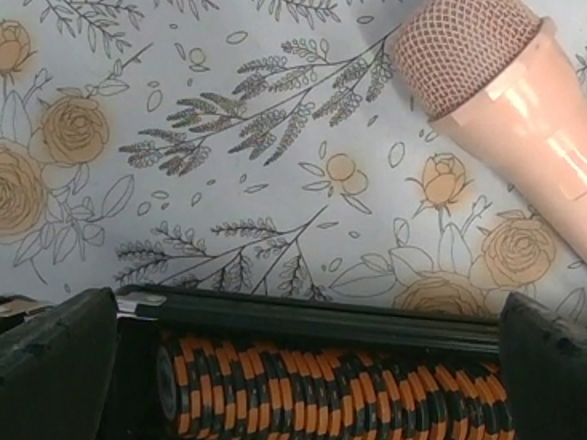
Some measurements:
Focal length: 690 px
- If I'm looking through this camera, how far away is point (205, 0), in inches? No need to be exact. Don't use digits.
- ten inches
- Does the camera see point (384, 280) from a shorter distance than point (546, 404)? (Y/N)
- N
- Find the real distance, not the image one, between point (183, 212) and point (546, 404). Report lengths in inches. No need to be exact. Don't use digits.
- seven inches
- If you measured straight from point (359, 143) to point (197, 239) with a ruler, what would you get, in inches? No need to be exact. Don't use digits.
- three inches
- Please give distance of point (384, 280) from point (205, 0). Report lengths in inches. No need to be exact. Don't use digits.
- five inches
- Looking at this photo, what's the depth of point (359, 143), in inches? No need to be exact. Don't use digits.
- ten inches
